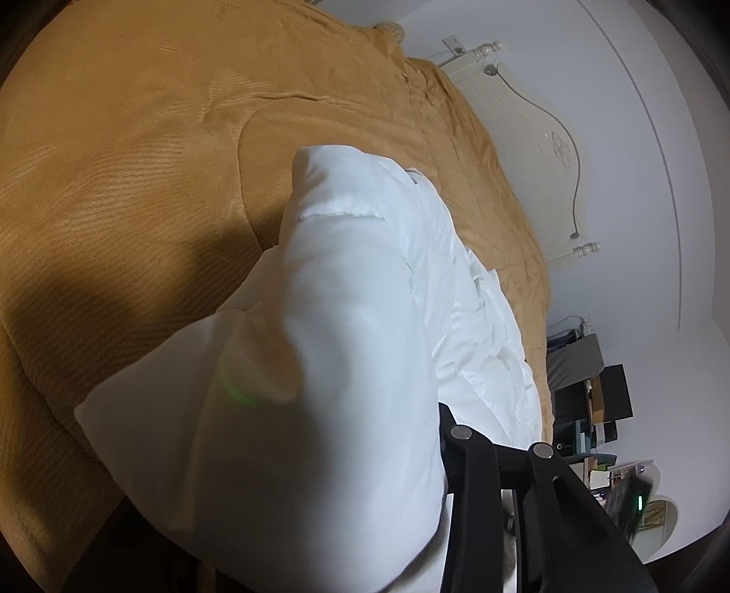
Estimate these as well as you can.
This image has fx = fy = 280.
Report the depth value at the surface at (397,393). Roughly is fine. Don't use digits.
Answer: sixty-one millimetres
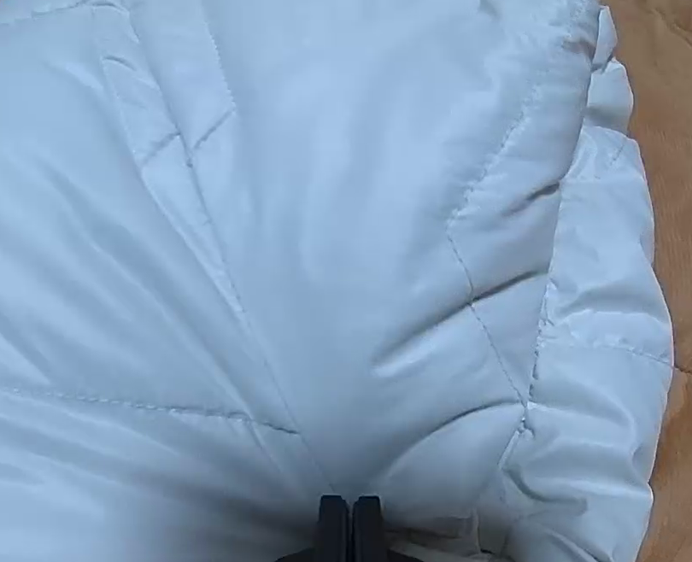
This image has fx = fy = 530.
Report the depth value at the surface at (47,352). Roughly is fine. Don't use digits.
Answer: one hundred nineteen millimetres
